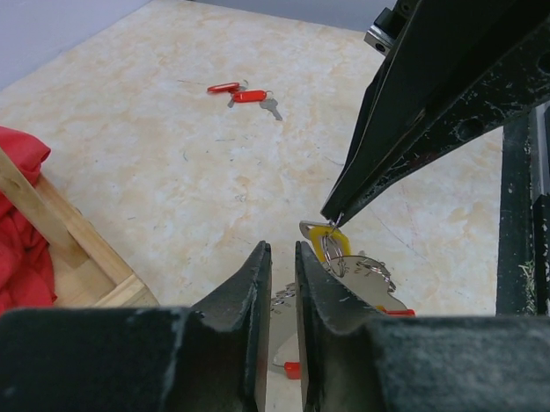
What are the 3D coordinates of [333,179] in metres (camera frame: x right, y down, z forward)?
(0.067, -0.030, 0.397)

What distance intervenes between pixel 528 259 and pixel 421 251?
11.7cm

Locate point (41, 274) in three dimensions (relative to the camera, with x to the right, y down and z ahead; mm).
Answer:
(-205, 61, 304)

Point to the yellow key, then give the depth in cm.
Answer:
[339,240], 18.0 cm

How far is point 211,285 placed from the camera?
0.316 meters

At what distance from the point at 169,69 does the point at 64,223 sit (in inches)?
13.75

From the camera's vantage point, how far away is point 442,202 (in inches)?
14.68

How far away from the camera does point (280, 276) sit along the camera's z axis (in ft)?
1.053

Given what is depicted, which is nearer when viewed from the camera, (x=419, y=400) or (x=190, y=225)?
(x=419, y=400)

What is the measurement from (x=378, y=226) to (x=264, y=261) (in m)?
0.261

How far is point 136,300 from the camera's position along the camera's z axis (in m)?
0.261

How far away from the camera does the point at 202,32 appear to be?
0.639m

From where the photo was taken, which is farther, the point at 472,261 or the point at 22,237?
the point at 472,261

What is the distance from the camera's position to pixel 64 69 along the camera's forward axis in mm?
560

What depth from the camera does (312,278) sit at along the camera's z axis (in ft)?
0.330

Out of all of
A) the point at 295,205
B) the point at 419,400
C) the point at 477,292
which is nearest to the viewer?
the point at 419,400

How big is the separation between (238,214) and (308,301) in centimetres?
28.6

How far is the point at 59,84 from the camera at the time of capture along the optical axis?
53.2cm
